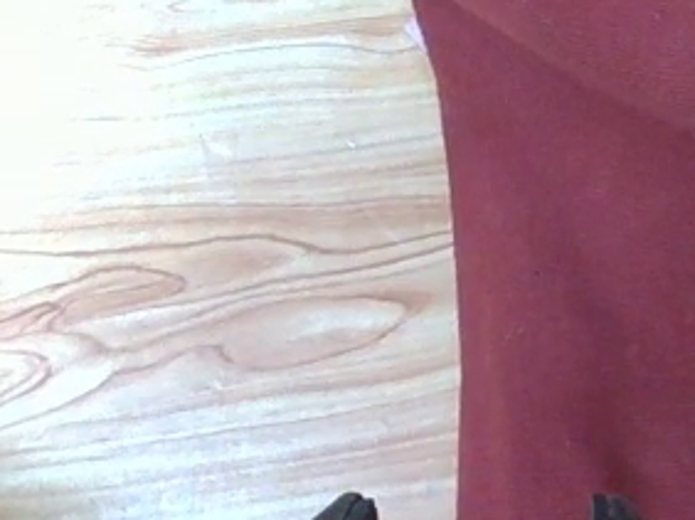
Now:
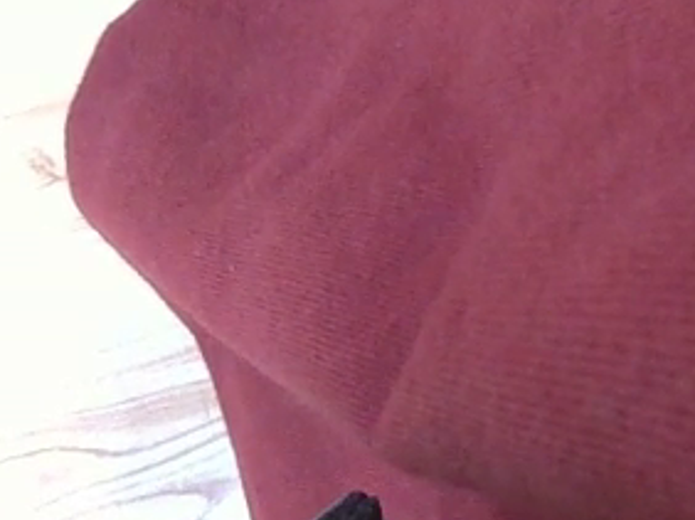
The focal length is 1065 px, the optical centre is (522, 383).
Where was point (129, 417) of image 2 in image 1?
[344, 219]
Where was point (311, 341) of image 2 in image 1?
out of view
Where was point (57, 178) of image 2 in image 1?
out of view
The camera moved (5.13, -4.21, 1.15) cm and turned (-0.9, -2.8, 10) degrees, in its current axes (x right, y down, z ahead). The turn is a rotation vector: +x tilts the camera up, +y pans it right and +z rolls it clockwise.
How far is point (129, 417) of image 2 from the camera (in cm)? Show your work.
Same point in image 1: (344, 219)
Lens distortion: small
Without the rotation = (344, 219) rotated by (0.9, 2.8, -10) degrees = (369, 232)
Disparity in x = 369 - 129 = 240 px
Pixels from centre = 369 - 522 = -153 px
Depth = (focal length × move right - pixels from centre × move ahead) / disparity = (1065 × 5.13 - (-153) × 1.15) / 240 = (5463.45 - (-175.95)) / 240 = 5639.4 / 240 = 23.5 cm
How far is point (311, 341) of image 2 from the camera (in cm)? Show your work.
Same point in image 1: out of view, so can't triangulate
Depth ≈ 11.5 cm
